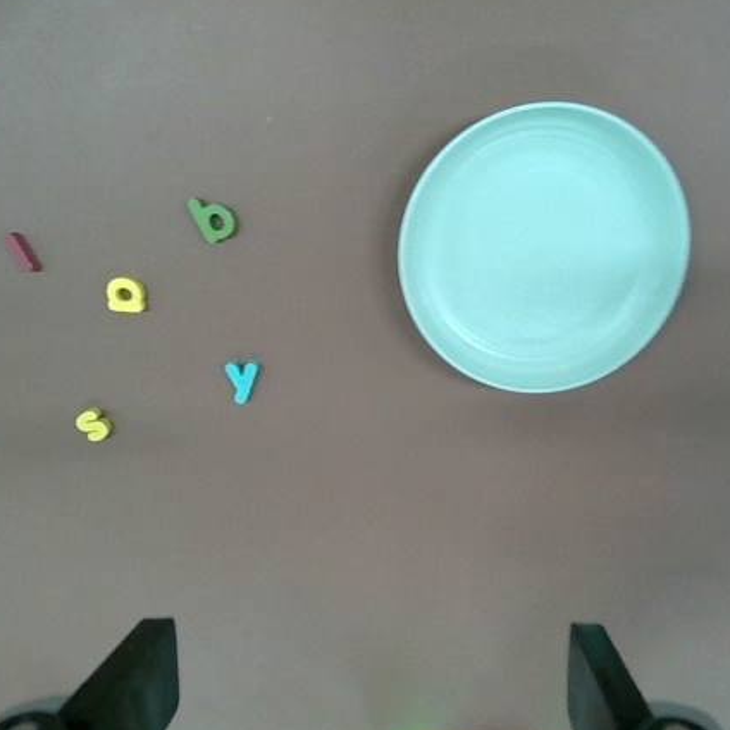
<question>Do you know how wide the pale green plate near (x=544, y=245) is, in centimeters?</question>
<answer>19.8 cm or so.</answer>
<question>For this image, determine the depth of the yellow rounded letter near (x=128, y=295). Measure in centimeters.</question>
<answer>Its depth is about 48.8 cm.</answer>
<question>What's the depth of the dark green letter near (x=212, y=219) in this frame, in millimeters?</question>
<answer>About 468 mm from the camera.</answer>
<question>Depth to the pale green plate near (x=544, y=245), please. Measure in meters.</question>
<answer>Roughly 0.476 m.</answer>
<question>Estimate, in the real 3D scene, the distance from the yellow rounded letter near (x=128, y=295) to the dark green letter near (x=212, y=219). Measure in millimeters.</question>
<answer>roughly 87 mm</answer>
